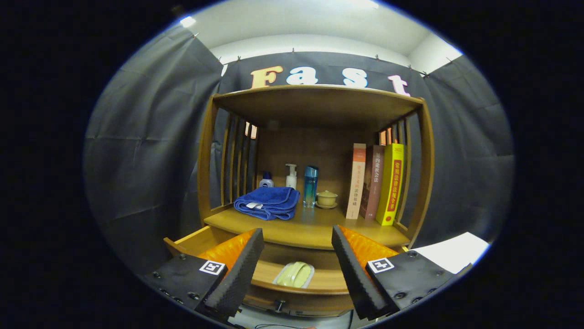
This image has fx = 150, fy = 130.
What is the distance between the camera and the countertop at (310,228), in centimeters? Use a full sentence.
Looking through the camera, the countertop at (310,228) is about 38.6 cm away.
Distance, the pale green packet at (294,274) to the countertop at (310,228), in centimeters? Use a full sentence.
The vector from the pale green packet at (294,274) to the countertop at (310,228) has a length of 16.2 cm.
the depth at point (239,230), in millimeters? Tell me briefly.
The camera sees point (239,230) at a depth of 333 mm.
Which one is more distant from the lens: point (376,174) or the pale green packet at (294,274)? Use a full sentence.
Ranking point (376,174) and the pale green packet at (294,274) by depth, the farther comes out as point (376,174).
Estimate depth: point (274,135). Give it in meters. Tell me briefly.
Along the camera's viewing axis, point (274,135) is 0.687 m out.
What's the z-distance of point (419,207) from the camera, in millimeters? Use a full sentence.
Relative to the camera, point (419,207) sits at a depth of 247 mm.
